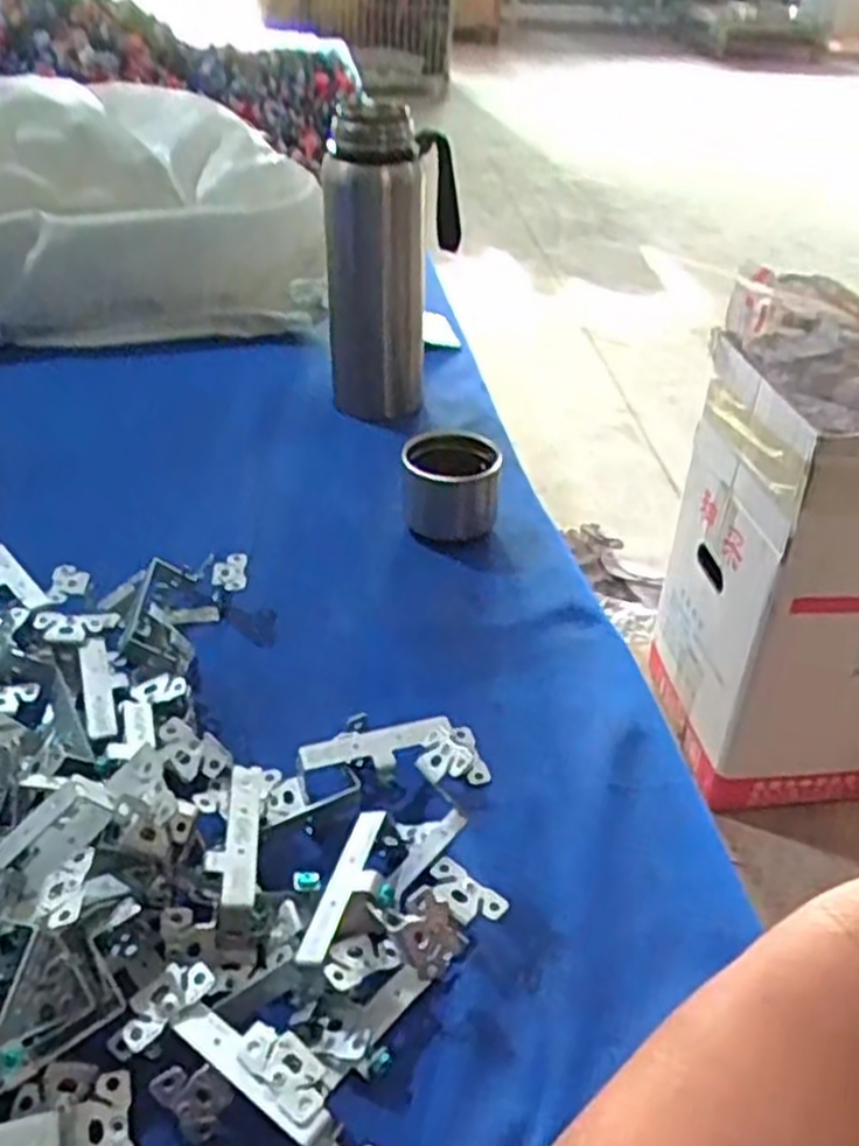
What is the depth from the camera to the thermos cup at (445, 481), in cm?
59.5
